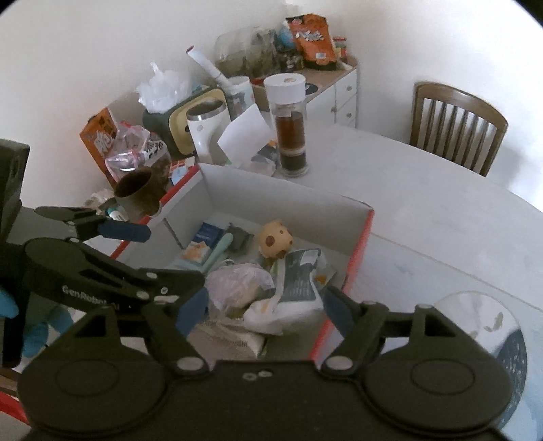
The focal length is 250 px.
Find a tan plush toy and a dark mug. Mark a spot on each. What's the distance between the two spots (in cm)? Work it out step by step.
Tan plush toy: pixel (274, 237), depth ~ 30.1 cm
Dark mug: pixel (140, 192), depth ~ 37.9 cm
Gap across the image ~ 22.8 cm
Depth gap = 37.9 - 30.1 = 7.8 cm
Total distance = sqrt(gap across the image**2 + depth gap**2) = sqrt(22.8**2 + 7.8**2) = 24.1 cm
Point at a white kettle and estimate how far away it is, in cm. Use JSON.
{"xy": [208, 118], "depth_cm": 45.1}
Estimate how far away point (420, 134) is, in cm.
92.9
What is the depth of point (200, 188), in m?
0.394
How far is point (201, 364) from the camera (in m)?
0.056
